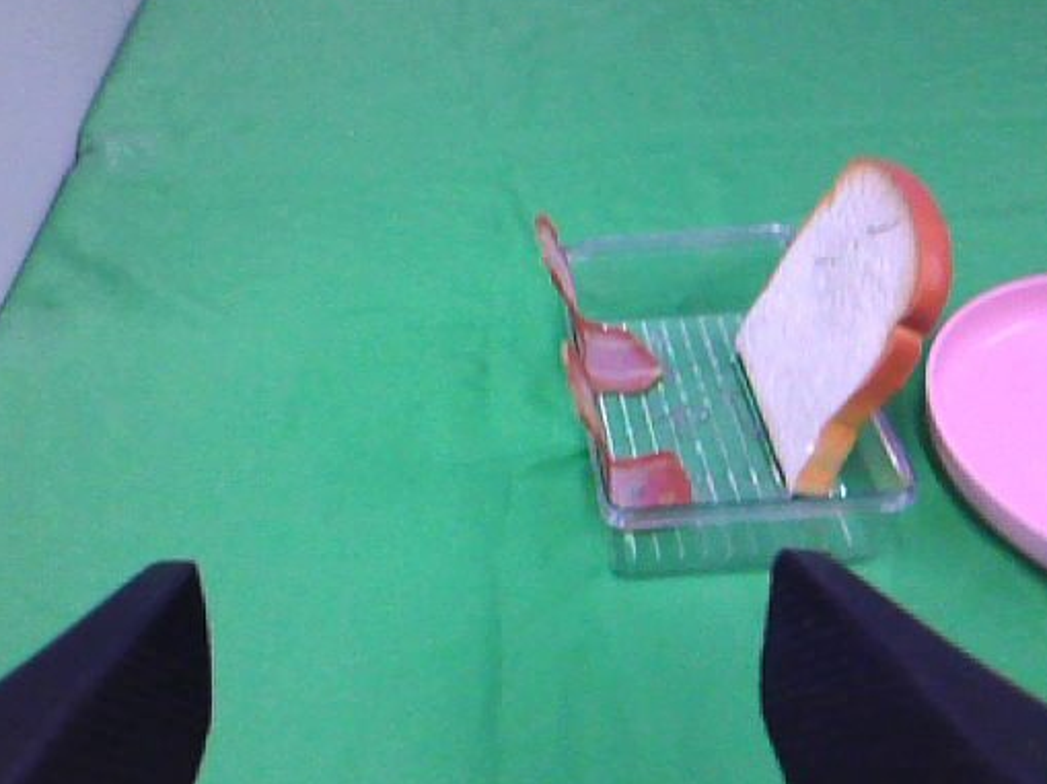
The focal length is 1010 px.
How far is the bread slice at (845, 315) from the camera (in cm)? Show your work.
Real size ≈ 13.8 cm
Opposite edges: (768, 433), (929, 191)
Size in pixels = √((929 - 768)² + (433 - 191)²) = 291 px
Distance from the camera = focal length × real size / size in pixels = 1010 × 13.8 / 291 = 47.9 cm
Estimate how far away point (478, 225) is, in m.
0.656
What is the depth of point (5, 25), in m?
0.630
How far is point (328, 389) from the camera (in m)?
0.551
